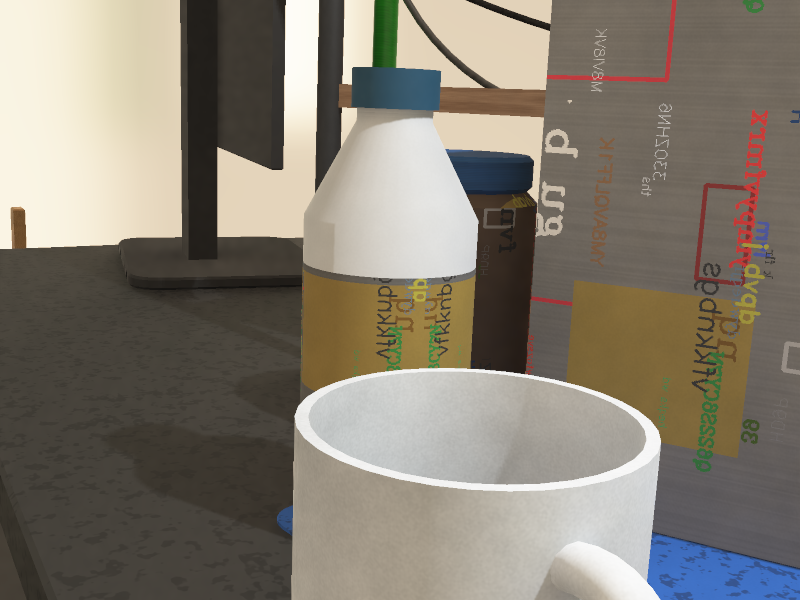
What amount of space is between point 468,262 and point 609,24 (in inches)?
3.83

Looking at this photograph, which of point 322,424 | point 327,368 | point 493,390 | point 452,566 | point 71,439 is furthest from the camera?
point 71,439

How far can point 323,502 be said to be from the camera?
0.190m

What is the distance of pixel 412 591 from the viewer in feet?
0.588

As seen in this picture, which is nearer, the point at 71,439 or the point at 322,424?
the point at 322,424

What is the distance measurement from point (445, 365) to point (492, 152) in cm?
14.0

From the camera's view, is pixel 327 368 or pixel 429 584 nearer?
pixel 429 584

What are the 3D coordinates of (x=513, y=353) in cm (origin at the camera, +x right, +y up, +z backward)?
(4.8, -2.3, -40.4)

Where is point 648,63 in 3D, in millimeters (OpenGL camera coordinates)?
(85, 81, -324)

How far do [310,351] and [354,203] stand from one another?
0.054 m

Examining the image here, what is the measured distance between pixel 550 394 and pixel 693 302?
11.1 centimetres

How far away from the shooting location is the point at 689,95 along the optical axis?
319 millimetres

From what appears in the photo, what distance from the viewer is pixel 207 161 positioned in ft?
2.690

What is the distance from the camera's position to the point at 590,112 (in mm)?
337

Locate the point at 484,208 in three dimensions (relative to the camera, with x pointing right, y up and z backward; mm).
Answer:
(34, 37, -381)

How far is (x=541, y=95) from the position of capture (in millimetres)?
448

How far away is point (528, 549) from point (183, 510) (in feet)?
0.698

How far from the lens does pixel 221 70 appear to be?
794 millimetres

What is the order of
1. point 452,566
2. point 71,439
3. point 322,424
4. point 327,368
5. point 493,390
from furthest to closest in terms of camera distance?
point 71,439 > point 327,368 > point 493,390 > point 322,424 > point 452,566

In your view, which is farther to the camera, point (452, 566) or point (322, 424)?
point (322, 424)

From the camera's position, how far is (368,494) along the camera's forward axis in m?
0.180

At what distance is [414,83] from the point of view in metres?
0.306

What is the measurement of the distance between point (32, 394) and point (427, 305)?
0.269m
